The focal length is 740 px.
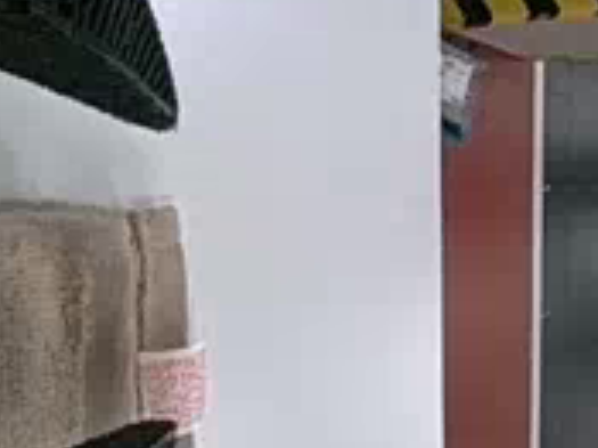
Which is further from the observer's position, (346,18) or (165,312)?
(346,18)

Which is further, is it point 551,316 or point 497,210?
point 551,316

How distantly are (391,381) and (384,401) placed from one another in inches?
0.41

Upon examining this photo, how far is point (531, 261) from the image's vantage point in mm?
2780

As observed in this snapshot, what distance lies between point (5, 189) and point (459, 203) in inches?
84.12

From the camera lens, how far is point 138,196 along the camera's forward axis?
9.77 inches

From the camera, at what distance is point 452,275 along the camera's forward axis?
224.0 centimetres

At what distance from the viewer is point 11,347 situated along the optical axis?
0.195 meters

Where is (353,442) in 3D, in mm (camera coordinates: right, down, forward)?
(25, 100, 335)

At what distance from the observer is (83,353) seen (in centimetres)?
21.0

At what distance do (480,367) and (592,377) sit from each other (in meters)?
1.466

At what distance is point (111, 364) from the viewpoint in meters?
0.216

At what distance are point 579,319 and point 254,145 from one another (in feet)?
10.919

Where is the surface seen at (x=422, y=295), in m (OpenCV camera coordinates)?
(0.064, 0.037, 0.379)

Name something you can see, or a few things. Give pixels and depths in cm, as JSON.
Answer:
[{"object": "tag", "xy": [175, 388], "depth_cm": 22.5}]

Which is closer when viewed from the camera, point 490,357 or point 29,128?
point 29,128

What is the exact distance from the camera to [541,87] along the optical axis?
278.9 cm

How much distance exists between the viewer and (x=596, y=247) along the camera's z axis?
351.4cm
